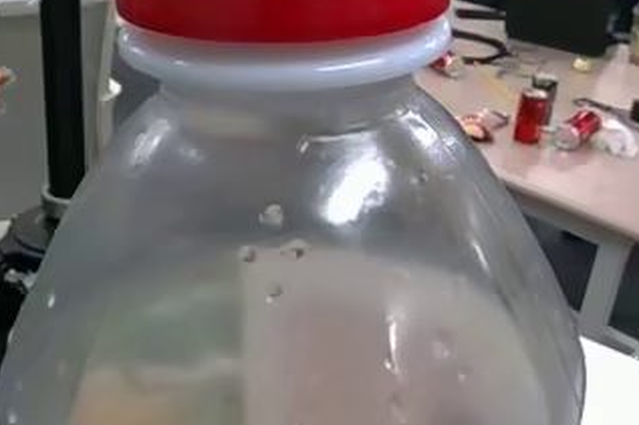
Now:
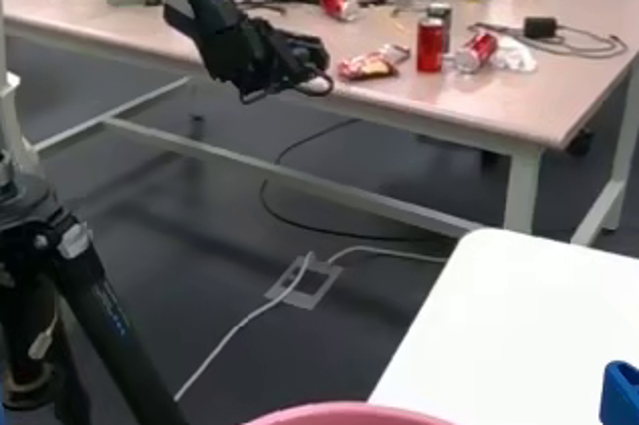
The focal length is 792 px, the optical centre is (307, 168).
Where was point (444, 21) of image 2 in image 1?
[548, 93]
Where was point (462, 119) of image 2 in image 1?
[552, 199]
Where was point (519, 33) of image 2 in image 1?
[625, 115]
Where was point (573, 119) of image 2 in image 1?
out of view
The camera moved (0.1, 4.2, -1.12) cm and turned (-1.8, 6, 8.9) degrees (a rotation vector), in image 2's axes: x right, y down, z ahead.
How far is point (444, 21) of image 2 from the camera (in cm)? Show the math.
In image 1: (548, 93)
Lens distortion: small
Corrected for the turn = (548, 93) rotated by (1.8, -6, -8.9) degrees = (445, 41)
Parallax in y = 41 − 21 = 20 px
Pixels from centre = 41 − 168 = -127 px
Depth = (focal length × move down − pixels from centre × move ahead) ÷ parallax = (792 × 4.2 − (-127) × (-1.12)) ÷ 20 = (3326.4 − 142.24) ÷ 20 = 3184.16 ÷ 20 = 159.2 cm
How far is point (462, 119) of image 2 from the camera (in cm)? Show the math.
In image 1: (552, 199)
Lens distortion: small
Corrected for the turn = (552, 199) rotated by (1.8, -6, -8.9) degrees = (464, 143)
Parallax in y = 143 − 119 = 24 px
Pixels from centre = 143 − 168 = -25 px
Depth = (focal length × move down − pixels from centre × move ahead) ÷ parallax = (792 × 4.2 − (-25) × (-1.12)) ÷ 24 = (3326.4 − 28) ÷ 24 = 3298.4 ÷ 24 = 137.4 cm
